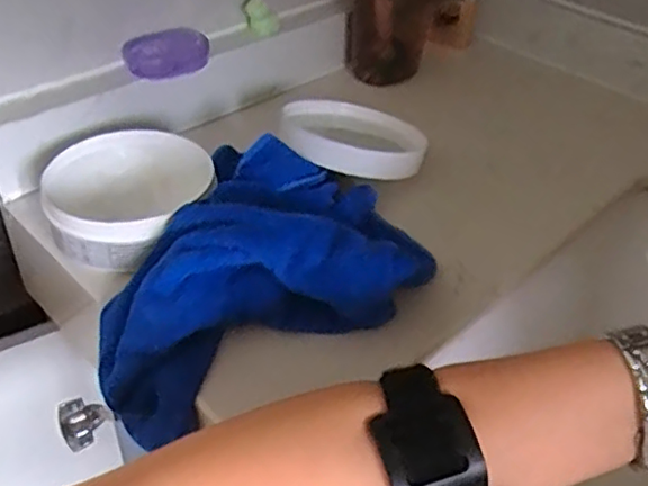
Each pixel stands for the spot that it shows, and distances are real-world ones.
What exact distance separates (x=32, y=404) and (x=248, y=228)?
29.1cm

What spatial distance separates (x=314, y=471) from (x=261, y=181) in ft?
0.663

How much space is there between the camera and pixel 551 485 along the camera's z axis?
10.54 inches

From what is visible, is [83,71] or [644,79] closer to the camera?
[83,71]

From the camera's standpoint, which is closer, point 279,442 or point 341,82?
point 279,442

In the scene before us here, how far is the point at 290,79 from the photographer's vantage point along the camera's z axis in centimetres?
58.2

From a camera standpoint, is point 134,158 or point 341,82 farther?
point 341,82

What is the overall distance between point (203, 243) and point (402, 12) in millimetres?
303

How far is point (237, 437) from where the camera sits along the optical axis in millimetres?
254

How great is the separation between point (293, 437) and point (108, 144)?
26.9 cm

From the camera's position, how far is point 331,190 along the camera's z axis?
0.424m

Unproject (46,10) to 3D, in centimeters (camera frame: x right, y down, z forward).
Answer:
(-17.4, -14.5, 42.4)

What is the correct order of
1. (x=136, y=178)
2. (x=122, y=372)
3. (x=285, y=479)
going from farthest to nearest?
(x=136, y=178) > (x=122, y=372) > (x=285, y=479)

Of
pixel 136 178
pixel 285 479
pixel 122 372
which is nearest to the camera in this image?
pixel 285 479

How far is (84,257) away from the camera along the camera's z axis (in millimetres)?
392

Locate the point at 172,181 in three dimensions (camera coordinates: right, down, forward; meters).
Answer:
(-0.100, -0.040, 0.446)

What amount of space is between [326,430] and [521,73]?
463 mm

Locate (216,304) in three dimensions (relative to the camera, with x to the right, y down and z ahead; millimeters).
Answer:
(-55, 31, 346)

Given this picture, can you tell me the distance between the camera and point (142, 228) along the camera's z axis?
1.237ft

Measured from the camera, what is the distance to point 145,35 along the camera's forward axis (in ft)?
1.599

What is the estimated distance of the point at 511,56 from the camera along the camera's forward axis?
2.063 ft

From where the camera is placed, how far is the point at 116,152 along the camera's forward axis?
17.56 inches

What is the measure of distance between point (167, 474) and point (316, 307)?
0.431ft
